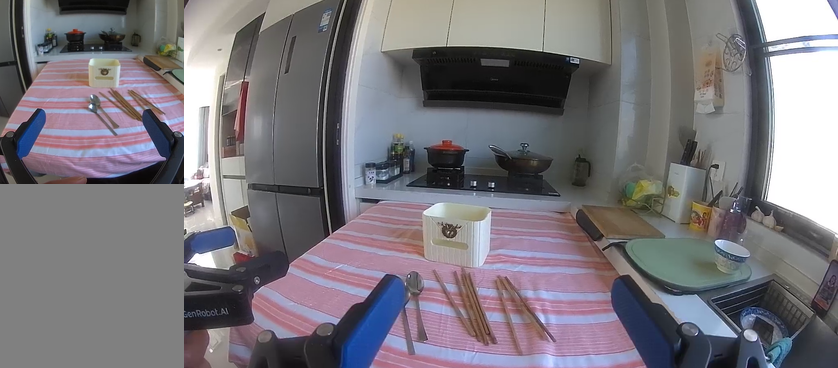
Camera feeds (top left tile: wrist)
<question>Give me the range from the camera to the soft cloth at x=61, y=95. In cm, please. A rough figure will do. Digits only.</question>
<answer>55</answer>
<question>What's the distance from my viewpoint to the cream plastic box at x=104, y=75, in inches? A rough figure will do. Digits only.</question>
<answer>23</answer>
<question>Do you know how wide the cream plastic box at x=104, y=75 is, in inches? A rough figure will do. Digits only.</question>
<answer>6</answer>
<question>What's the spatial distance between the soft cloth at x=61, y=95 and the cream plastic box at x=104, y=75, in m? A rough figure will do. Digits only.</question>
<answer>0.24</answer>
